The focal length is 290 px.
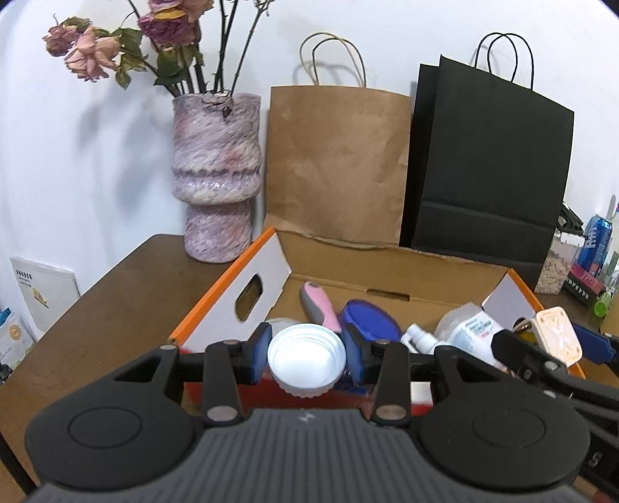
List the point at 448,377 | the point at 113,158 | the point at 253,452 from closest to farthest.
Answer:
the point at 253,452 → the point at 448,377 → the point at 113,158

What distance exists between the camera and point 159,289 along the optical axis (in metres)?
0.330

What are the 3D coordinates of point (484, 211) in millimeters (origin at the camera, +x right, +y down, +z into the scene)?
(240, -64, 335)

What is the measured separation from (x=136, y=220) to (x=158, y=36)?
1.283 ft

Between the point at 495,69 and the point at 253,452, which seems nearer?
the point at 253,452

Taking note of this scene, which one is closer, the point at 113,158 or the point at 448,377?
the point at 448,377

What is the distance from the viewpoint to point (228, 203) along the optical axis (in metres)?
0.356

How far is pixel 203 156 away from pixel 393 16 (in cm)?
36.0

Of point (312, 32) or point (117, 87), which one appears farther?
point (117, 87)

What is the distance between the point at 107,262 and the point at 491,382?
0.721 meters

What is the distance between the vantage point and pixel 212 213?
1.218 feet

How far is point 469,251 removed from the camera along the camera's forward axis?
36.0cm

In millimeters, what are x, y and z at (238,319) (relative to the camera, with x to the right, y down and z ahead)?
(-62, 54, 247)

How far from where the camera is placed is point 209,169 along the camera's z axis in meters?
0.326

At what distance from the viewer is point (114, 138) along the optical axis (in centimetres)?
43.3

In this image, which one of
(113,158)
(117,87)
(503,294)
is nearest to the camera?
(503,294)

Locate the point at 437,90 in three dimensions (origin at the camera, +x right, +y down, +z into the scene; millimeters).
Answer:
(158, -205, 283)

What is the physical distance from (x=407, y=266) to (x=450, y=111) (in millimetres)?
205

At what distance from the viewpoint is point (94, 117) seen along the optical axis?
413 mm

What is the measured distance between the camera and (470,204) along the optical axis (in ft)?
1.096

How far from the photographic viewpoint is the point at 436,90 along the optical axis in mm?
284

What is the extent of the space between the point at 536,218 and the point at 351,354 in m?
0.393

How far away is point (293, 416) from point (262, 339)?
6.5cm
